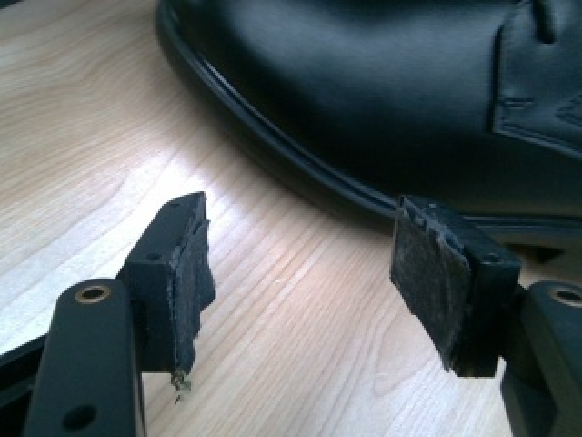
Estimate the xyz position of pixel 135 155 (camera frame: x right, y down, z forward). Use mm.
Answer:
(-64, -26, 159)

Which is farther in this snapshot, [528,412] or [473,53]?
[473,53]

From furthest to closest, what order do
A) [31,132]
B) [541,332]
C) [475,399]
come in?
[475,399] → [31,132] → [541,332]

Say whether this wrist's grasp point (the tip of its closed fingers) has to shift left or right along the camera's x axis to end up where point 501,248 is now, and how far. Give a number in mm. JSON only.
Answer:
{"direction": "right", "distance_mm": 39}

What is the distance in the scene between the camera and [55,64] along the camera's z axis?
16.2 cm

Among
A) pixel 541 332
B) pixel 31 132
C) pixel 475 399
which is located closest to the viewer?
pixel 541 332

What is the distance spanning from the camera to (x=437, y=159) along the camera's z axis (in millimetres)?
159

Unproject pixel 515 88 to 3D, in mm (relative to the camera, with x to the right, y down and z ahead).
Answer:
(84, -49, 153)

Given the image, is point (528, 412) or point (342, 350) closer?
point (528, 412)

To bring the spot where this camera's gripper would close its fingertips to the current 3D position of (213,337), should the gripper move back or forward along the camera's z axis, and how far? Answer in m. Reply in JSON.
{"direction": "forward", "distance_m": 0.030}

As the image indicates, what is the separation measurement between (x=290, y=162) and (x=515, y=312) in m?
0.101

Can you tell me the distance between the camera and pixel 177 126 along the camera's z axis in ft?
0.562

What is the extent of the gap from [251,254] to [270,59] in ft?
0.248

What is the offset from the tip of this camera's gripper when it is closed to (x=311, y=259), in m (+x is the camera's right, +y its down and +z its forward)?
(0.007, 0.015, 0.057)

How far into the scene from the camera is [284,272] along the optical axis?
162 mm

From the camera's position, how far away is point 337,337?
6.27 inches

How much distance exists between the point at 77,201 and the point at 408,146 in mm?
128

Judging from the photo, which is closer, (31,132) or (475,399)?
(31,132)

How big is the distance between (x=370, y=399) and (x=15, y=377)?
0.127 m

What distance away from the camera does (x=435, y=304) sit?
89mm

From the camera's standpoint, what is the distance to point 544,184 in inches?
6.48

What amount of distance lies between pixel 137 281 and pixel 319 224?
0.373 feet

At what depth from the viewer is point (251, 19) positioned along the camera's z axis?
0.482 feet

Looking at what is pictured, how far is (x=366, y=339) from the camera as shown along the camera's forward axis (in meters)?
0.164

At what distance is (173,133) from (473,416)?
17.3 cm

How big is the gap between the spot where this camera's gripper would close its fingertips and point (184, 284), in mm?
41

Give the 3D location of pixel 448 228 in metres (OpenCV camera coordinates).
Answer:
(0.033, 0.002, 0.086)
